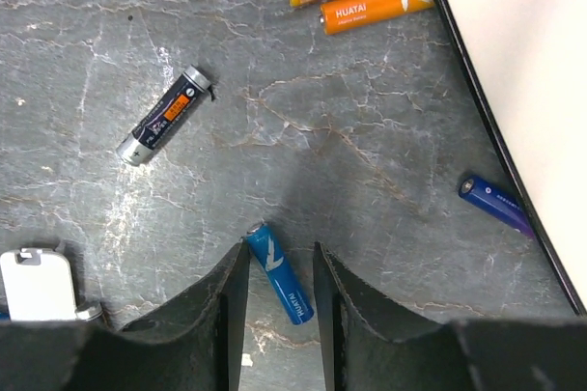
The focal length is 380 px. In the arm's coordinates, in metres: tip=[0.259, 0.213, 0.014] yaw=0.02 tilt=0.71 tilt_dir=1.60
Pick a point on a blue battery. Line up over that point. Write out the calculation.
Blue battery: pixel (262, 240)
Where the gripper would land: (279, 251)
Gap right in the picture ≈ -0.006 m
Gap up in the picture ≈ 0.006 m
Picture right, in the arm's axes = (cos(yaw), sin(yaw)) = (cos(0.02), sin(0.02)) = (1.000, 0.020)
Picture up, in the arm's axes = (-sin(yaw), cos(yaw)) = (-0.020, 1.000)
Move = gap right × picture right + gap up × picture up = -0.006 × (1.000, 0.020) + 0.006 × (-0.020, 1.000) = (-0.006, 0.006) m
New position = tip + move = (0.259, 0.213) + (-0.006, 0.006) = (0.253, 0.219) m
Length of the move = √((-0.006)² + 0.006²) = 0.008 m
Lined up before the move (within 0.02 m)? 0.008 < 0.02, so yes
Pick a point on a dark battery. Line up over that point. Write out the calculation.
Dark battery: pixel (191, 84)
Where the gripper would land: (279, 251)
Gap right in the picture ≈ -0.030 m
Gap up in the picture ≈ 0.064 m
Picture right, in the arm's axes = (cos(yaw), sin(yaw)) = (cos(0.02), sin(0.02)) = (1.000, 0.020)
Picture up, in the arm's axes = (-sin(yaw), cos(yaw)) = (-0.020, 1.000)
Move = gap right × picture right + gap up × picture up = -0.030 × (1.000, 0.020) + 0.064 × (-0.020, 1.000) = (-0.031, 0.063) m
New position = tip + move = (0.259, 0.213) + (-0.031, 0.063) = (0.228, 0.276) m
Length of the move = √((-0.031)² + 0.063²) = 0.070 m
Lined up before the move (within 0.02 m)? 0.070 ≥ 0.02, so no
